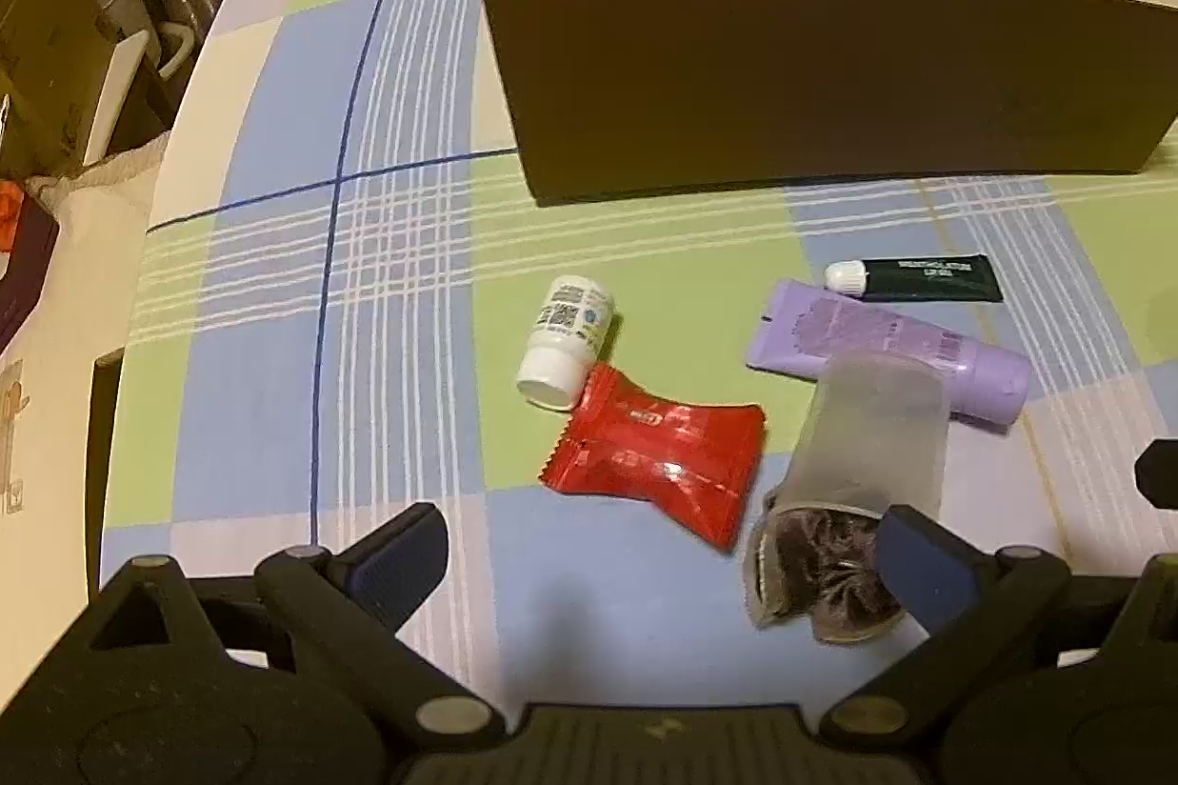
- Would recording the width of the brown box seen at (828, 63) in place of the width of the small white bottle seen at (569, 333) underestimate or overestimate the true width of the small white bottle seen at (569, 333)?
= overestimate
- If only a small saucer is free to put one down on, which would fit on it more easily, the small white bottle seen at (569, 333) or the brown box seen at (828, 63)?
= the small white bottle
